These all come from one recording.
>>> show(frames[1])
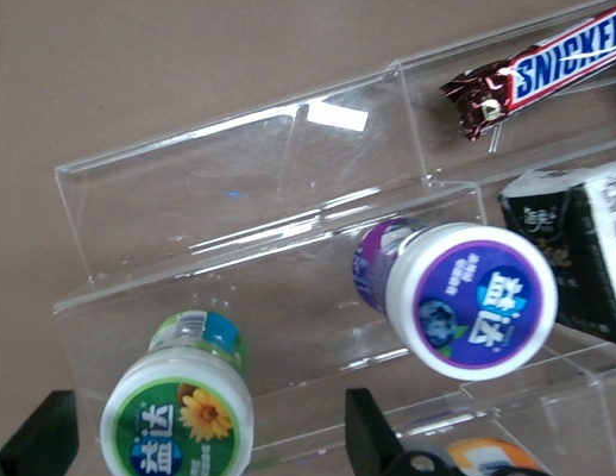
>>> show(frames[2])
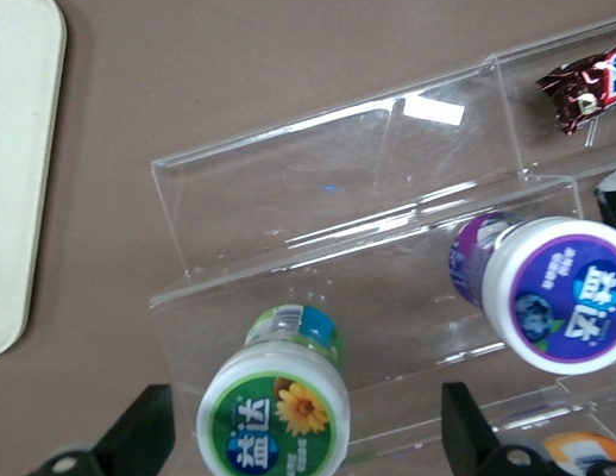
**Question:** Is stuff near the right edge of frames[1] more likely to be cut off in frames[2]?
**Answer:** yes

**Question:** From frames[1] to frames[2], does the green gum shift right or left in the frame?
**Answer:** right

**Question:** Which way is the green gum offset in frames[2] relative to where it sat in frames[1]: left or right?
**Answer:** right

